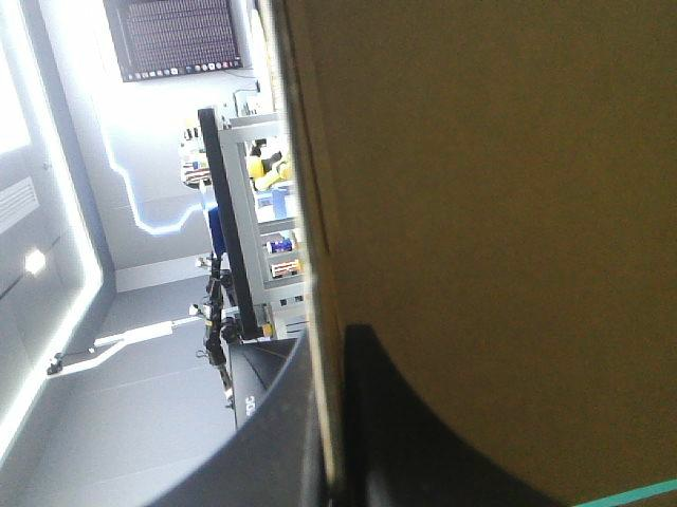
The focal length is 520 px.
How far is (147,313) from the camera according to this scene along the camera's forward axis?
444.7cm

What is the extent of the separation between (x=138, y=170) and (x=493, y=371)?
4666 mm

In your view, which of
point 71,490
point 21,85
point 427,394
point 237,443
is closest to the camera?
point 237,443

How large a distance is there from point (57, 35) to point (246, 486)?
4.731 metres

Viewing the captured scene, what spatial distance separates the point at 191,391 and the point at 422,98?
3768mm

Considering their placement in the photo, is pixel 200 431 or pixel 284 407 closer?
pixel 284 407

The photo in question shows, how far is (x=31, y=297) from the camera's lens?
3.677m

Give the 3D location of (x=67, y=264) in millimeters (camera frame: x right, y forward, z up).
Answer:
(-2099, 4150, -292)

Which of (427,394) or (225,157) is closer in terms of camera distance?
(427,394)

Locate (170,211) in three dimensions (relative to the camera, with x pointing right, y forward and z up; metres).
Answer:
(-1.447, 4.647, 0.140)

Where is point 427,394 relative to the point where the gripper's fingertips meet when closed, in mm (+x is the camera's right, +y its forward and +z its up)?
(27, 41, -20)

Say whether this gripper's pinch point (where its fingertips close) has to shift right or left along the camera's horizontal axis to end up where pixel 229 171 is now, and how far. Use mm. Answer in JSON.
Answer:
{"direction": "left", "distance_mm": 314}

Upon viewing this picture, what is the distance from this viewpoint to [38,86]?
392.8cm

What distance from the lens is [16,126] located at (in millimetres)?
3732

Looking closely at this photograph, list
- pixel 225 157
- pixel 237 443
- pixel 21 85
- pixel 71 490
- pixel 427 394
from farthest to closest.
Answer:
pixel 21 85, pixel 71 490, pixel 225 157, pixel 427 394, pixel 237 443

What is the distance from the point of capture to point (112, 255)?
4636mm

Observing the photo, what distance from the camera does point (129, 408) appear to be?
11.475 ft

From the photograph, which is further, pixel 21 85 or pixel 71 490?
pixel 21 85

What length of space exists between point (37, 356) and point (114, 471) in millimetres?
1106

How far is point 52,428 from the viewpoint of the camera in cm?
339.9

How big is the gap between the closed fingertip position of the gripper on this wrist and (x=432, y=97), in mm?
76

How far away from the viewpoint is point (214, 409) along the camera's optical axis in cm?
345.0

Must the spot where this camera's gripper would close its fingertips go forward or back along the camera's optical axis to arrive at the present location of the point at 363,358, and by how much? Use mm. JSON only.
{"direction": "back", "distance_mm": 21}

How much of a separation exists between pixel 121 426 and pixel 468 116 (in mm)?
3751

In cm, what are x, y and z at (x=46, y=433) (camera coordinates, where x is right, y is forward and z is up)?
(-183.2, 336.2, -131.5)

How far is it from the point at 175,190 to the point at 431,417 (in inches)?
186.74

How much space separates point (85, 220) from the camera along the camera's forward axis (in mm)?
4331
